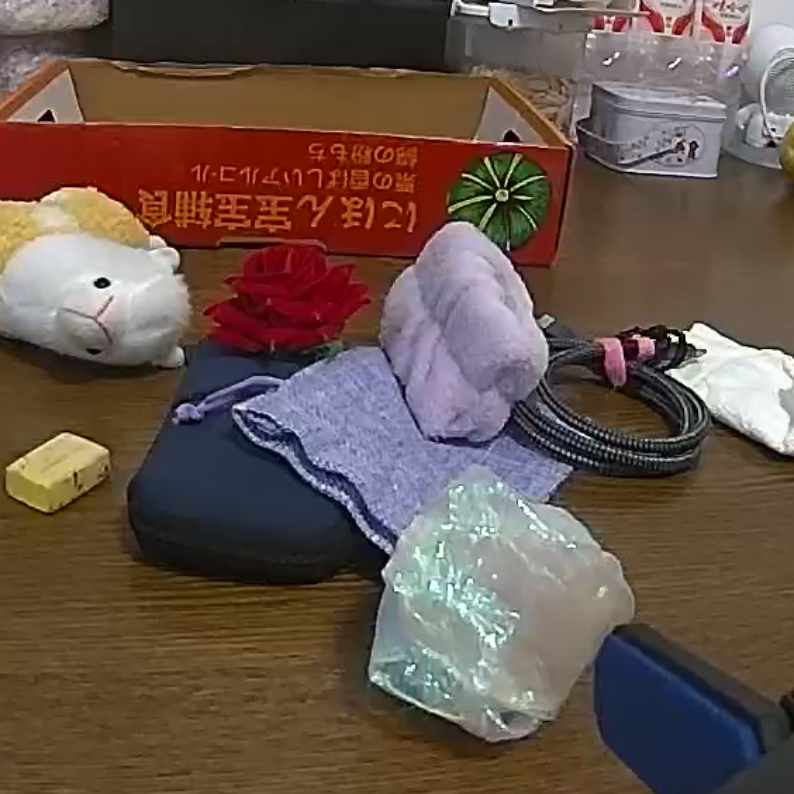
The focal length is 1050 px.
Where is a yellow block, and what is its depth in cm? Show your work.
Location: (59, 470)
Opposite edges: (13, 499), (104, 446)
Size in pixels = √((104 − 13)² + (499 − 446)²) = 105 px
Actual size ≈ 3.6 cm
Distance from the camera = focal length × actual size / size in pixels = 1050 × 3.6 / 105 = 36.0 cm
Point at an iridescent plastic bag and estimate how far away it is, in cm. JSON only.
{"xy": [486, 614], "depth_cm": 24.0}
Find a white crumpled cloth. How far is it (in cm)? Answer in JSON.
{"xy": [767, 386], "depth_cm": 42.0}
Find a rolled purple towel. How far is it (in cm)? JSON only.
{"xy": [465, 330], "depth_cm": 36.6}
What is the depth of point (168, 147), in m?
0.552
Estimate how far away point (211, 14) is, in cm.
75.1
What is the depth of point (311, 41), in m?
0.762
